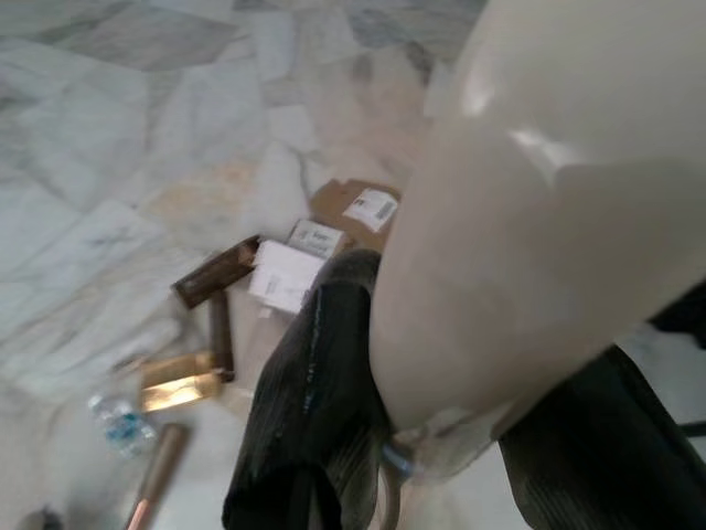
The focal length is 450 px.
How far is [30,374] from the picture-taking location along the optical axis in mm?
830

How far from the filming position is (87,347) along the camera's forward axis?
85.0 centimetres

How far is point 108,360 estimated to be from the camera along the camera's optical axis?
835 millimetres

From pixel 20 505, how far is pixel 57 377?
0.204 m

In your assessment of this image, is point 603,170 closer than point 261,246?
Yes

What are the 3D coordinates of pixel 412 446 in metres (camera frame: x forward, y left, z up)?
(0.070, -0.009, -0.029)

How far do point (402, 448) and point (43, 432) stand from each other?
36.92 inches

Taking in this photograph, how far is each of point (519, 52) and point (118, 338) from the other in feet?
3.088

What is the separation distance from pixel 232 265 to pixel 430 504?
1.814 ft

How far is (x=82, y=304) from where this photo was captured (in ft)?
2.925

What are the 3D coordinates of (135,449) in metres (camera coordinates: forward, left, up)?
(0.754, 0.366, -0.315)

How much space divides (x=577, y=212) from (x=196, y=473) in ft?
2.704

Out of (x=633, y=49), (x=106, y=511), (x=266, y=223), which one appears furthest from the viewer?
(x=266, y=223)

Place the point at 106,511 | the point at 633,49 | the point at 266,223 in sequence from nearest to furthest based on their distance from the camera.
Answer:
the point at 633,49 → the point at 106,511 → the point at 266,223

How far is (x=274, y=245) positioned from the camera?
86.7cm

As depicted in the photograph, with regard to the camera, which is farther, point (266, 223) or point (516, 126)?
point (266, 223)

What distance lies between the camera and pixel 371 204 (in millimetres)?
958

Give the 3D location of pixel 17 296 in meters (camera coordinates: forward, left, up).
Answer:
(0.902, 0.676, -0.067)

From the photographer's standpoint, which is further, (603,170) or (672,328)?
(672,328)

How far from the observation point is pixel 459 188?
6.8cm

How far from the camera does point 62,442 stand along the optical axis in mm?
774

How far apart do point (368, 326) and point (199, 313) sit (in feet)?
2.852

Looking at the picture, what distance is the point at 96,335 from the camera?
860 millimetres
